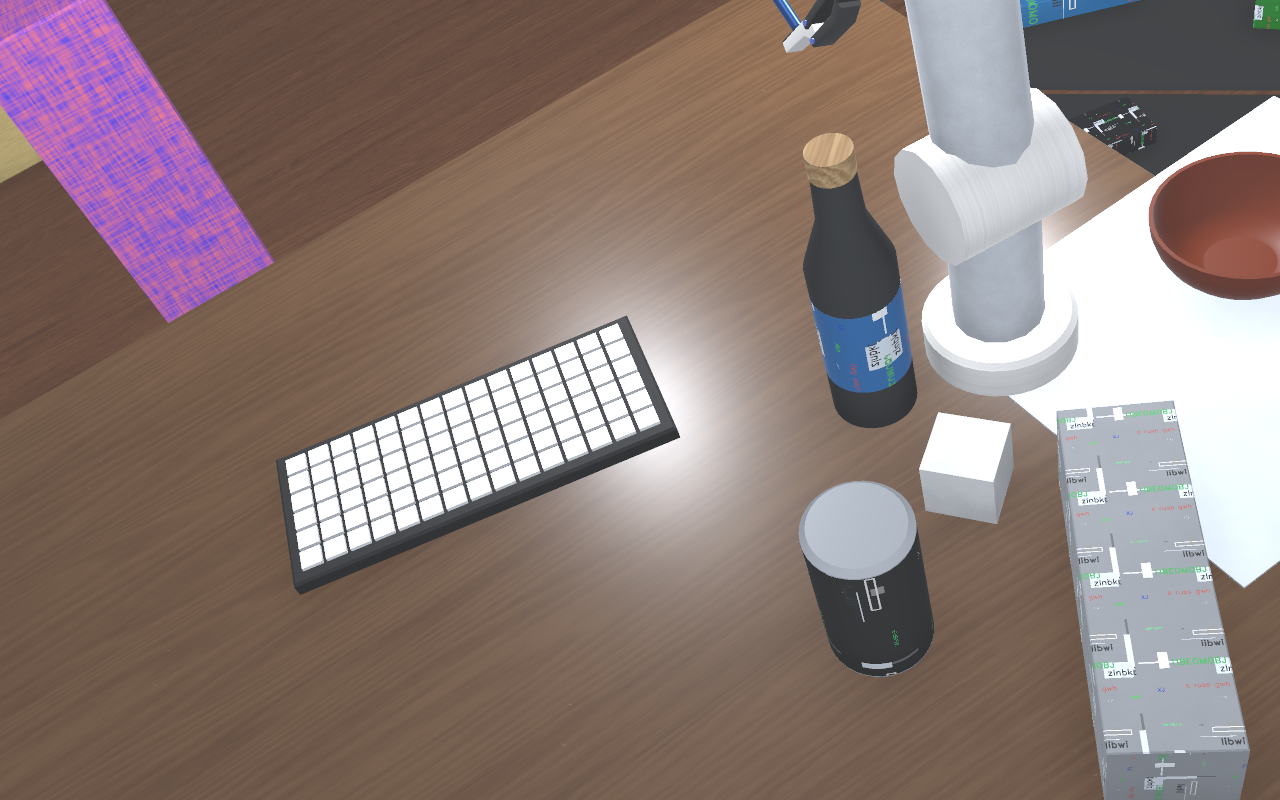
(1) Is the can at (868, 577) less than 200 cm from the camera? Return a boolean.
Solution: true
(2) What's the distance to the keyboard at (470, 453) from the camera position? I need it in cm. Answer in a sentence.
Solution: From the viewpoint of this photo, the keyboard at (470, 453) is 99.2 cm away.
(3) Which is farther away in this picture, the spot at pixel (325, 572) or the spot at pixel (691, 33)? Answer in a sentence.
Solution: Comparing the spot at pixel (691, 33) and the spot at pixel (325, 572), the more distant object is the spot at pixel (691, 33).
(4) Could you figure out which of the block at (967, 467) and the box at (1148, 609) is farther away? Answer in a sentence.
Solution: Depth comparison of the block at (967, 467) and the box at (1148, 609): the farther is the block.
